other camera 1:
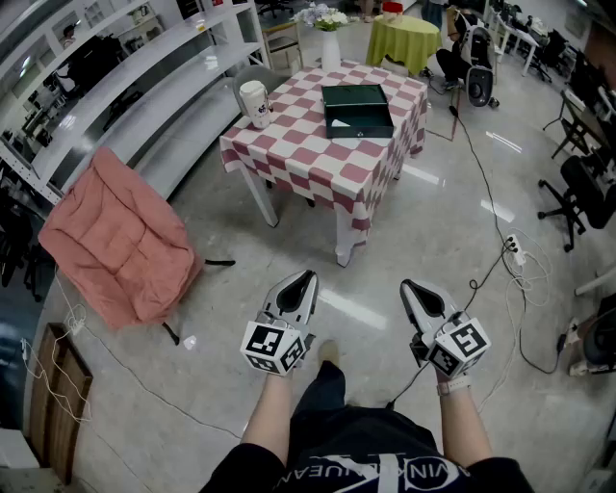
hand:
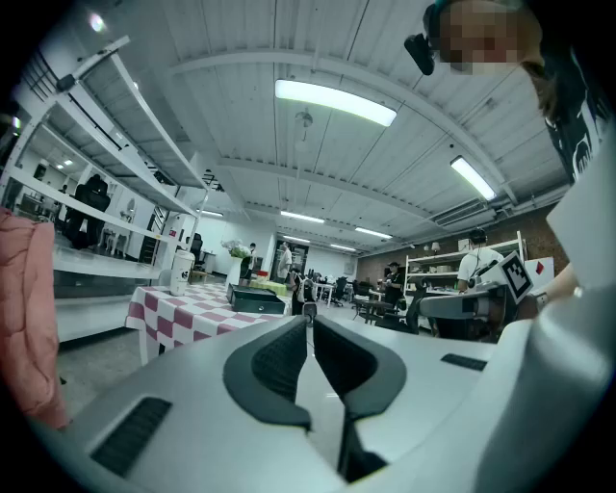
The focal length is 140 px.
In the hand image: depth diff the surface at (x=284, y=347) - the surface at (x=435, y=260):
-304 cm
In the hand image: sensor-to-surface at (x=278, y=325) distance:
9 cm
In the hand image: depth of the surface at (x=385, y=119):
108 cm
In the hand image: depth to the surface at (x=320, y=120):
159 cm
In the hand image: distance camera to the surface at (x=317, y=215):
464 cm
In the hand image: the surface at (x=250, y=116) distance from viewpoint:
161 cm
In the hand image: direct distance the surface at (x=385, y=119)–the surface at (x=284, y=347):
184 cm
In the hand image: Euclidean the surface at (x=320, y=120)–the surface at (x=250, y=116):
100 cm
